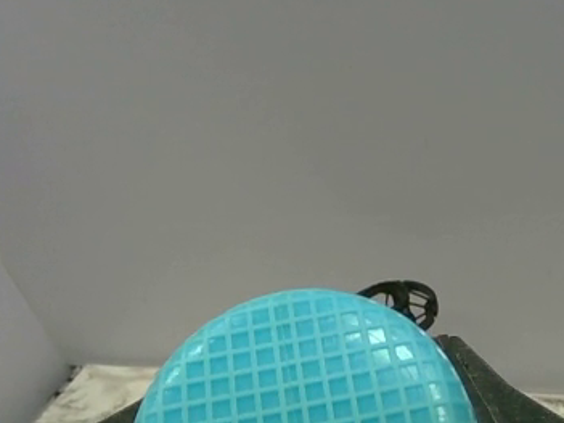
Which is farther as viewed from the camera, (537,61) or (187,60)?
(187,60)

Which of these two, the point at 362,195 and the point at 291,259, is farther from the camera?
the point at 291,259

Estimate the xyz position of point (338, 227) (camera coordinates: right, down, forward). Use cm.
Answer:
(6.3, 1.8, 70.2)

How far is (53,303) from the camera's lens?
985 mm

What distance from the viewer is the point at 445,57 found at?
21.82 inches

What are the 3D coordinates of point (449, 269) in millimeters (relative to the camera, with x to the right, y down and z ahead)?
(182, 63, 672)

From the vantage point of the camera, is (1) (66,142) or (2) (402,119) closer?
(2) (402,119)

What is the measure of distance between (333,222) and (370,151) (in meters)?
0.102

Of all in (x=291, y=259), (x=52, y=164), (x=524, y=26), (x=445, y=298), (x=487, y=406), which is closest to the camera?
(x=487, y=406)

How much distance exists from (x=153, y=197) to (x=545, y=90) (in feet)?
1.523

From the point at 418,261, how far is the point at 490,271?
79mm

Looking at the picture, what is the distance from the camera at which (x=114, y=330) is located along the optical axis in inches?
38.06

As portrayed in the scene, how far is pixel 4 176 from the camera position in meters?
0.868

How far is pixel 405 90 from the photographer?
1.925 feet

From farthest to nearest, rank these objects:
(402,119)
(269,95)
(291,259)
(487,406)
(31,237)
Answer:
(31,237)
(291,259)
(269,95)
(402,119)
(487,406)

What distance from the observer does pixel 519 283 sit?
2.116ft

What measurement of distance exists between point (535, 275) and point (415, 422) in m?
0.606

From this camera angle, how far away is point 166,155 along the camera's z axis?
74.2 cm

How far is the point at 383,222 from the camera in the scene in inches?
26.53

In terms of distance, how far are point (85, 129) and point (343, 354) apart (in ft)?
2.387

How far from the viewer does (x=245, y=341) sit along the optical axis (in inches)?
3.59

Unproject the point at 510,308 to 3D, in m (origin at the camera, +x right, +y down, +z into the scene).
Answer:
(0.251, 0.106, 0.665)

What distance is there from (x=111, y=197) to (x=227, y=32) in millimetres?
285
